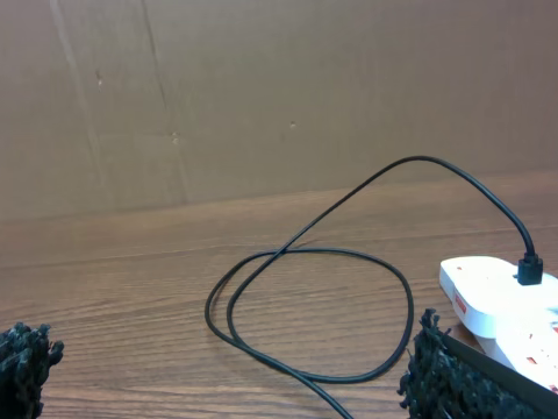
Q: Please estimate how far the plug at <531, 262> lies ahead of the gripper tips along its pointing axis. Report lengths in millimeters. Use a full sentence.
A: Only counting the approach direction, the plug at <531, 262> is forward of the fingertip plane by 154mm.
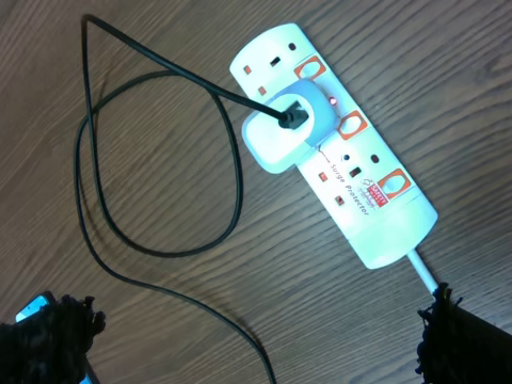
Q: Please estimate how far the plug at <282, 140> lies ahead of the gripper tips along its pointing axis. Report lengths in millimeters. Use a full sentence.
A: Only counting the approach direction, the plug at <282, 140> is forward of the fingertip plane by 166mm.
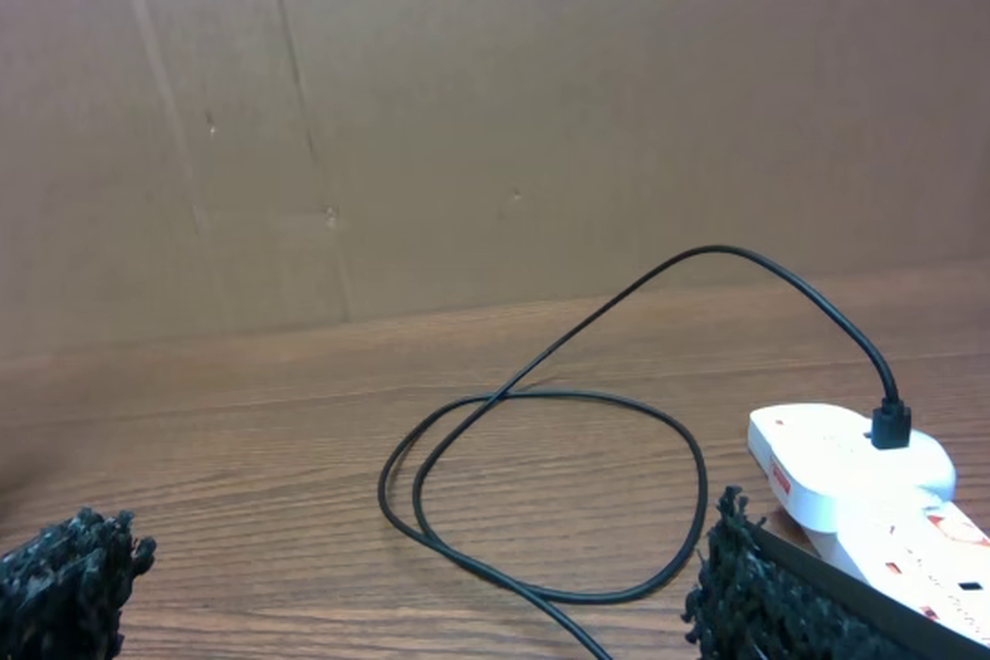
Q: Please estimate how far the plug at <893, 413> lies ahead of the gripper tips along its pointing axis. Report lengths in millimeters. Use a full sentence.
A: Only counting the approach direction, the plug at <893, 413> is forward of the fingertip plane by 154mm.
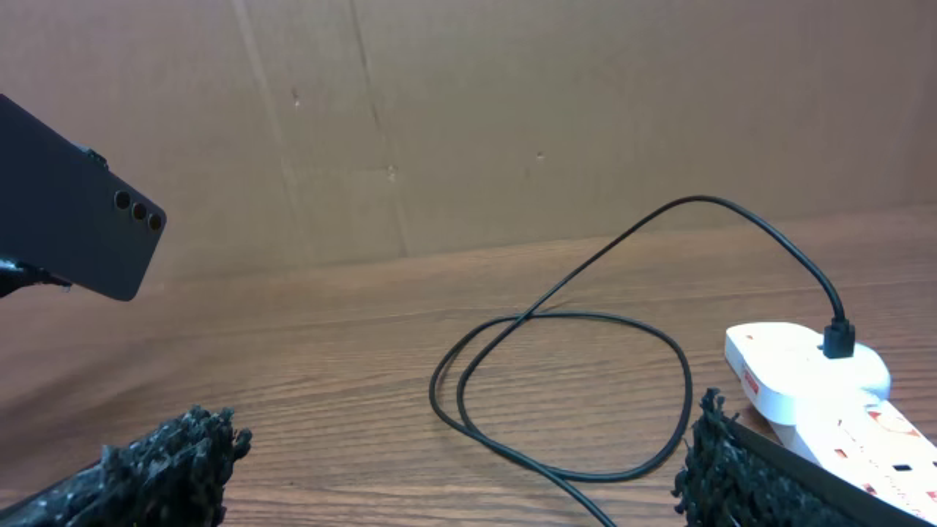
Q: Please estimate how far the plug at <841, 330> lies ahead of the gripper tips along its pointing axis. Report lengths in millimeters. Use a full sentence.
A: Only counting the approach direction, the plug at <841, 330> is forward of the fingertip plane by 154mm.
